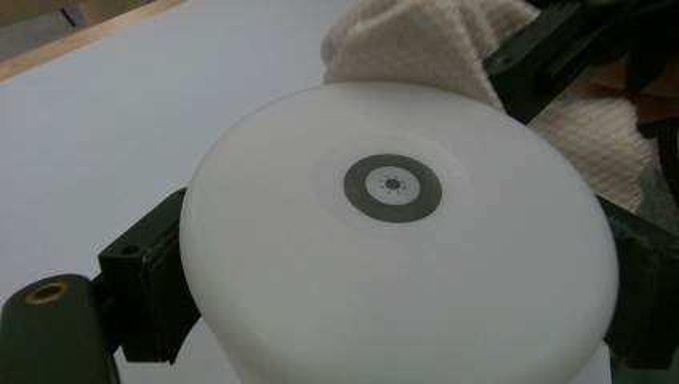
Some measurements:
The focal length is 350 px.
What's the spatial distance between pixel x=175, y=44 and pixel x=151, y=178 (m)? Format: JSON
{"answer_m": 0.215}
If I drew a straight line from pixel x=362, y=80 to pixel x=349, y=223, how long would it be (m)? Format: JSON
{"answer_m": 0.056}
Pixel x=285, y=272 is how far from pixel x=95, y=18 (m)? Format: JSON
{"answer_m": 1.956}
